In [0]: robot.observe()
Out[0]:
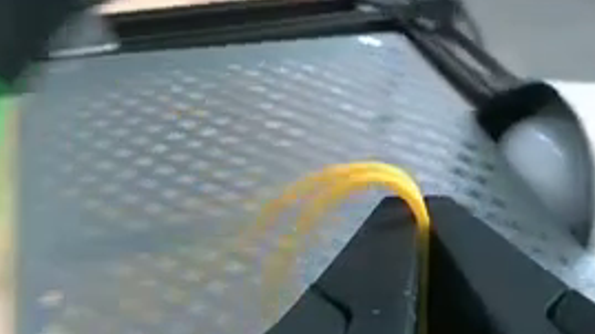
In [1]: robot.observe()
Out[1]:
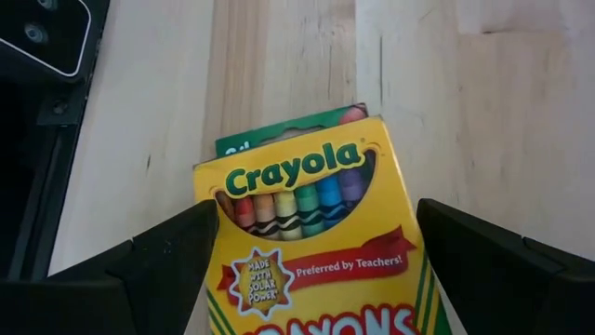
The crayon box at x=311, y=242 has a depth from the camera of 9.8 centimeters.
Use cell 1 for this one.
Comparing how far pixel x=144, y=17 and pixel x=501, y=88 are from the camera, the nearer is pixel x=501, y=88.
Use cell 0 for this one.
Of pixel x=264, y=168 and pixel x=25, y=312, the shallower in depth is pixel x=25, y=312.
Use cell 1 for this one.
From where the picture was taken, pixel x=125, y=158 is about 14.2 centimeters away.
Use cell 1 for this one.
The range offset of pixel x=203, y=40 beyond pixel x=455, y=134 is 2.7 centimeters.
